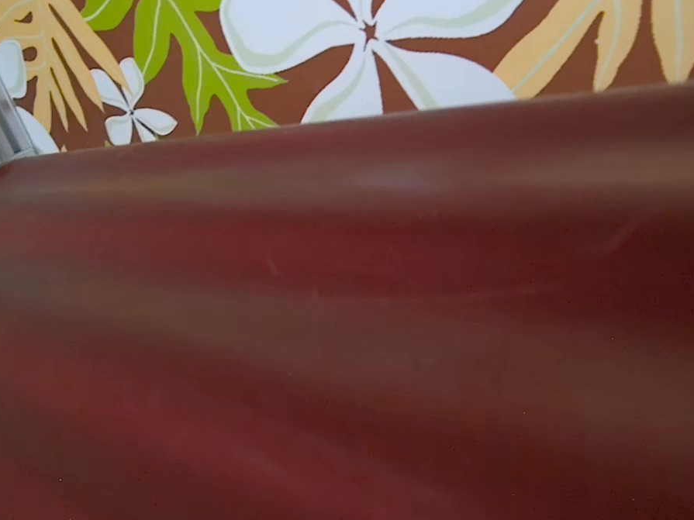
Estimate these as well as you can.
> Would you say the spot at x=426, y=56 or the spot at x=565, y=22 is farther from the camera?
the spot at x=426, y=56
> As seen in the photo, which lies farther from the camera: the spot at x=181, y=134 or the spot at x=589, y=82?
the spot at x=181, y=134
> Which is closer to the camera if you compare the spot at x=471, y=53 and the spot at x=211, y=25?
the spot at x=471, y=53
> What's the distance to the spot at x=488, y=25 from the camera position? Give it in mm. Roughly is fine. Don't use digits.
two hundred seventy-seven millimetres
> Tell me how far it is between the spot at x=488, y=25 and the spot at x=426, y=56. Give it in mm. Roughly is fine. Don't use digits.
forty millimetres
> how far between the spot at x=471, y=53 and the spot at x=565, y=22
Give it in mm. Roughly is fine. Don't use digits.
fifty-two millimetres
